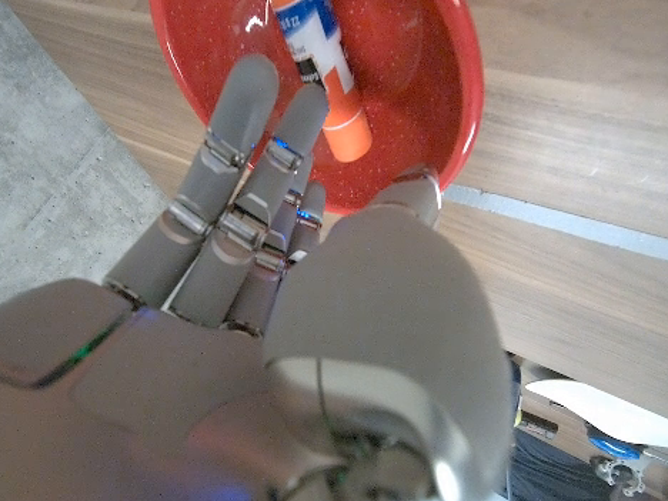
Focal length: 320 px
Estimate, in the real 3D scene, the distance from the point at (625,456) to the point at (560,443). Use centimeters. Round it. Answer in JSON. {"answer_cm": 35}
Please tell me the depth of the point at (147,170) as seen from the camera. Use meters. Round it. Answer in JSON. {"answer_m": 0.47}
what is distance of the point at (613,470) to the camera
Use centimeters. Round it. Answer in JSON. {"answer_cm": 76}
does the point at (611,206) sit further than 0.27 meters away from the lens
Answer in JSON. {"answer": false}
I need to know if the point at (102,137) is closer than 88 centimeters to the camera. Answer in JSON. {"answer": true}
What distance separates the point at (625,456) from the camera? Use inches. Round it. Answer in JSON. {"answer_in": 25}
